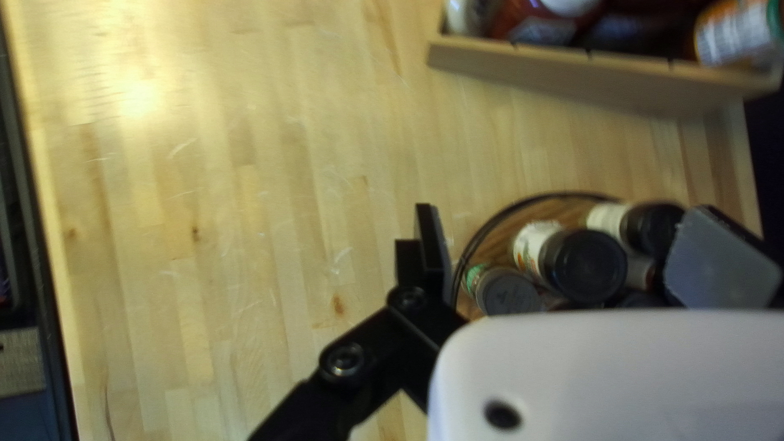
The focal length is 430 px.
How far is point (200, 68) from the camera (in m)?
0.461
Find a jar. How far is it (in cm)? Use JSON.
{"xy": [570, 259], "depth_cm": 30.9}
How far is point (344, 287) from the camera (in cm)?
46.4
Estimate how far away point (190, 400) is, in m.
0.468
